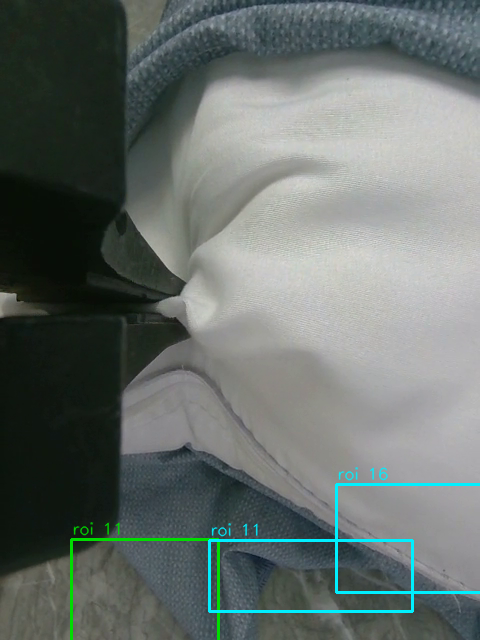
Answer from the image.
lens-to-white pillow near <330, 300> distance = 115 mm.
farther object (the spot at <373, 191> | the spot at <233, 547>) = The spot at <233, 547>.
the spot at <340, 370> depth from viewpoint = 117 mm.
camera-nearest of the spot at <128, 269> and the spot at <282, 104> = The spot at <128, 269>.
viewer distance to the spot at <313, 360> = 117 mm.
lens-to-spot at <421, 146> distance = 126 mm.
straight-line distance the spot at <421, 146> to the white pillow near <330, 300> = 61 mm.
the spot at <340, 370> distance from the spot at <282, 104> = 96 mm.
